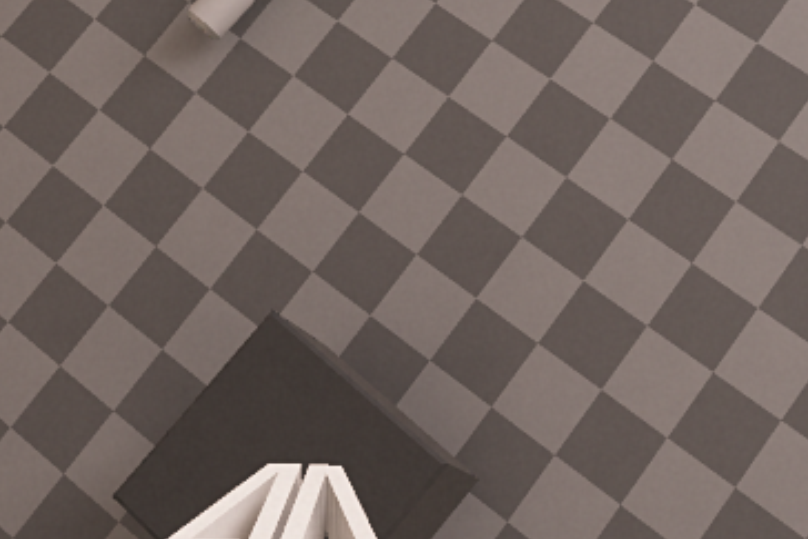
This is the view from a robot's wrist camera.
By how much, and which way, is the cube at (298, 424) off to the side of the gripper? I need it in millimeters. Leave out the unit. Use signs: + is right.
-13

how far left-right is pixel (762, 253) relative to the hand
I need it in millimeters. Leave out the unit. Positive means right.
+67

The cube at (298, 424) — how far ahead of the fingertips along the approach axis? I need it in millimeters. Leave out the unit.
71

find the forward offset of pixel (762, 253) from the fingertips along the approach axis
I need it in millimeters. Leave out the unit.
115

